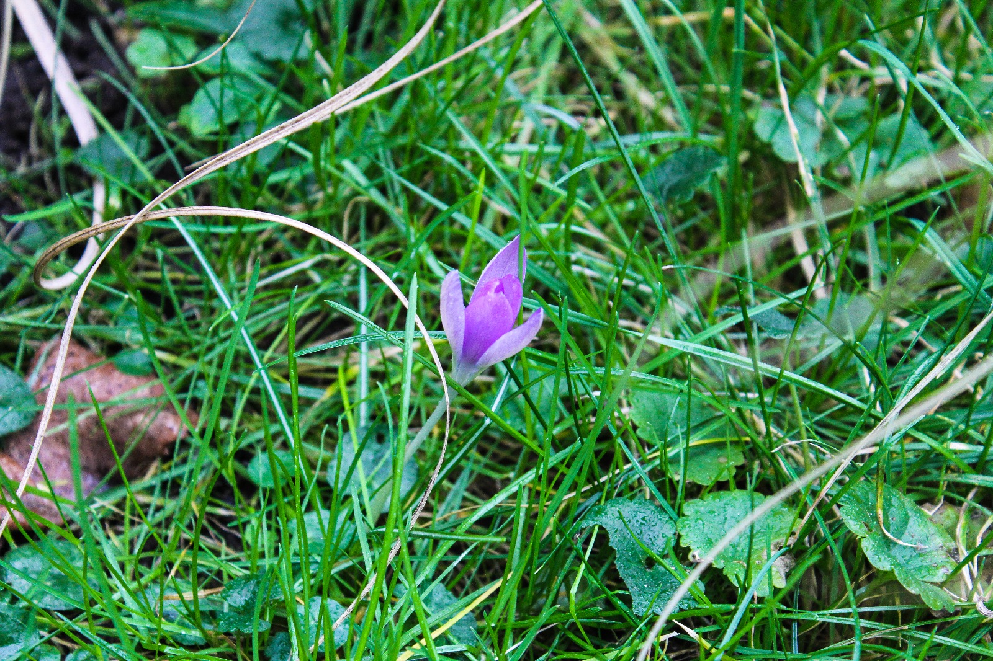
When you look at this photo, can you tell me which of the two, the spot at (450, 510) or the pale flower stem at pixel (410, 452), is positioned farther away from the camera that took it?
Comparing the spot at (450, 510) with the pale flower stem at pixel (410, 452), the object at greater depth is the spot at (450, 510).
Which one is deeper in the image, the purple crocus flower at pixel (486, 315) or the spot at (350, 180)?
Of the spot at (350, 180) and the purple crocus flower at pixel (486, 315), the camera is farther from the spot at (350, 180).
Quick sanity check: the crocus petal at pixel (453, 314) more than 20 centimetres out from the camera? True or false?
true
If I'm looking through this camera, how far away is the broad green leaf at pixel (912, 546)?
From the lens, the broad green leaf at pixel (912, 546) is about 31.6 centimetres away.
